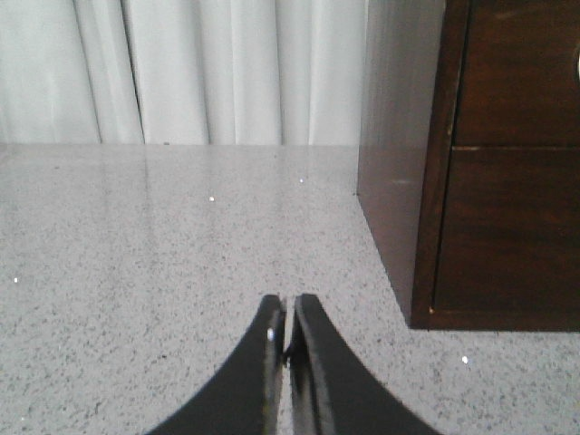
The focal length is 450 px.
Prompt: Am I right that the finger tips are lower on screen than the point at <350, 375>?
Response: no

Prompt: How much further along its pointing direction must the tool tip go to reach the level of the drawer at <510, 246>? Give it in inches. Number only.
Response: 5.2

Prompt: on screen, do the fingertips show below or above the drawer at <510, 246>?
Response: below

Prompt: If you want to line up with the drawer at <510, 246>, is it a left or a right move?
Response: right

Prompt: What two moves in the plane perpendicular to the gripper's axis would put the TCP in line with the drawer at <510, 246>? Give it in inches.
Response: right by 5.0 / down by 1.7

